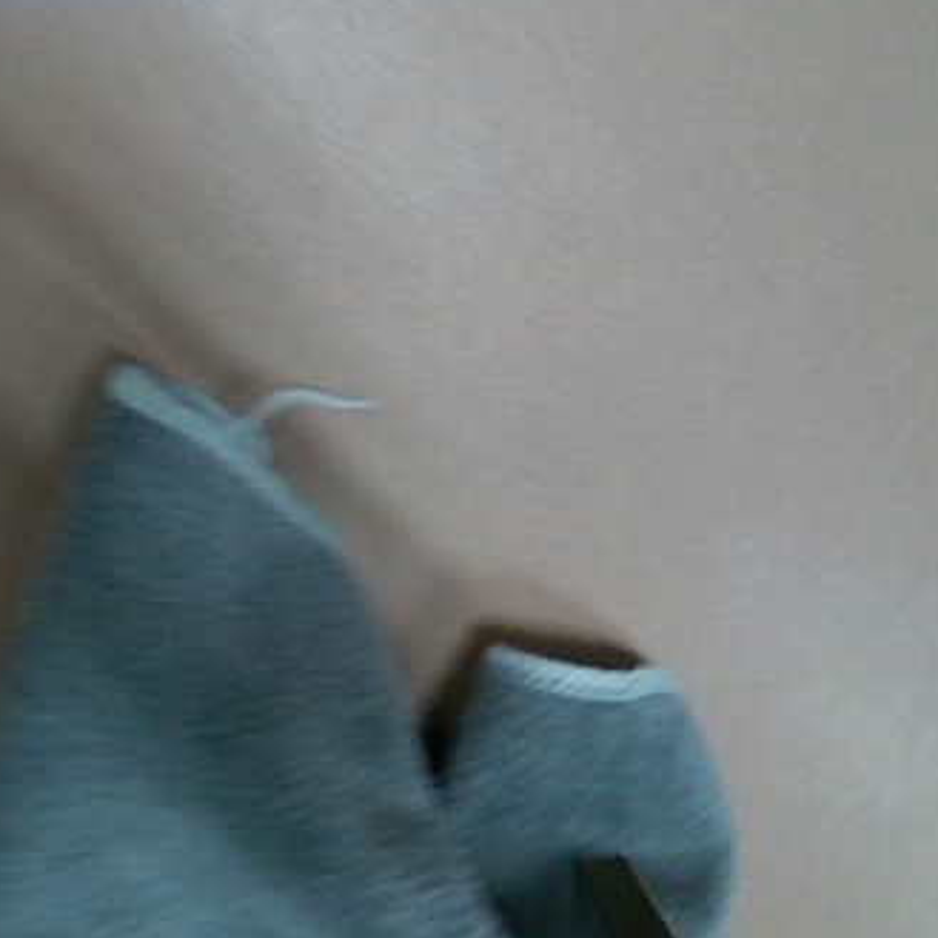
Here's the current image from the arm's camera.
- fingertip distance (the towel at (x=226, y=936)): 7.7 cm
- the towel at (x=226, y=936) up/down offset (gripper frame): 4.5 cm down
